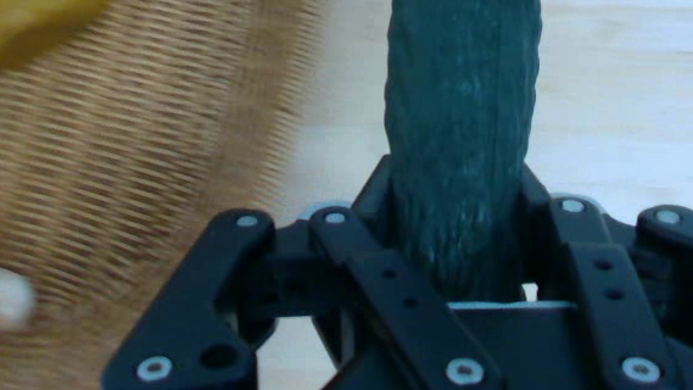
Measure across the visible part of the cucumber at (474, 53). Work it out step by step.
Physical size: about 3.4 cm
Endpoints: (388, 45), (539, 59)
Size in the image = sqrt((539 - 388)^2 + (59 - 45)^2) = 152 px
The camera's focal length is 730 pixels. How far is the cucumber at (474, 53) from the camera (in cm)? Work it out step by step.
Depth = focal length * physical size / size in the image = 730 * 3.4 / 152 = 16.3 cm
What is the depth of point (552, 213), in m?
0.146
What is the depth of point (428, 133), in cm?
16.1
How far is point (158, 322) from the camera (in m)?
0.113
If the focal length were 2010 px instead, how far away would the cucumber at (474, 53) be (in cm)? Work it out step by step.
Depth = focal length * physical size / size in the image = 2010 * 3.4 / 152 = 45.0 cm
